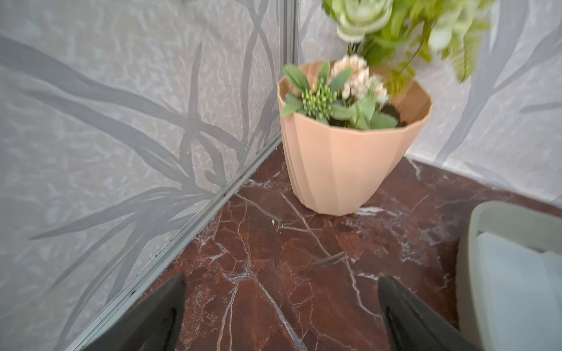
I'm trying to figure out if the box at [474, 219] or the spot at [90, 171] is closer to the camera. Which? -> spot at [90, 171]
Can you tell how much farther the camera is from the spot at [77, 173] than from the spot at [447, 324]? Answer in cm. Leave out the unit. -> 16.0
How much further from the lens than the spot at [147, 13] is the spot at [196, 88]? Answer in cm. Leave out the unit. -> 8.7
